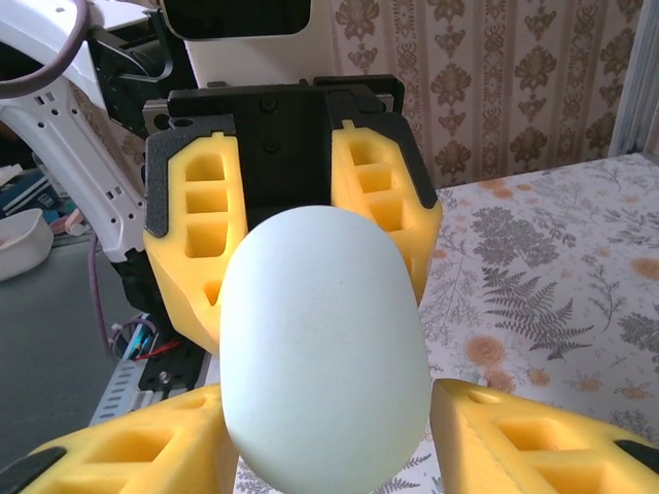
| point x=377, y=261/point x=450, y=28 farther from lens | Point x=450, y=28 |
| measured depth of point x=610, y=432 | 65 mm |
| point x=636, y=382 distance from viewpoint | 373 mm |
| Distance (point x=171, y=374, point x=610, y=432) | 495 mm |
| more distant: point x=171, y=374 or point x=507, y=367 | Point x=171, y=374 |
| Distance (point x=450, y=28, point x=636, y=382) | 552 mm |
